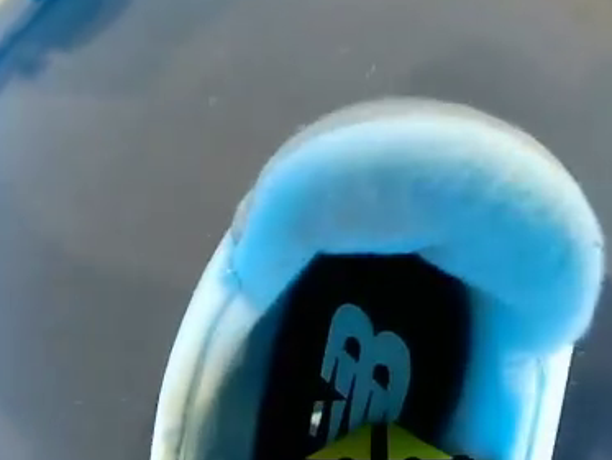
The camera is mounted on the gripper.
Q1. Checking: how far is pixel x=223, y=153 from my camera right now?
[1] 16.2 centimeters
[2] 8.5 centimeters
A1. [1] 16.2 centimeters

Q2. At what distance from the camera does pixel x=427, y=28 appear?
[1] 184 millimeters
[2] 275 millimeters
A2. [1] 184 millimeters

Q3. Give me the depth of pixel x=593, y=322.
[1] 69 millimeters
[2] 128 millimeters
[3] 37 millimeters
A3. [2] 128 millimeters

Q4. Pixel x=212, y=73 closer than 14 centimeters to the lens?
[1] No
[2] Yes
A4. [1] No

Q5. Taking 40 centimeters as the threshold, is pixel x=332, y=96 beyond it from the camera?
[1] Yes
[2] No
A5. [2] No

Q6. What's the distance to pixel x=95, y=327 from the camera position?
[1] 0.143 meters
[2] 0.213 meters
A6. [1] 0.143 meters

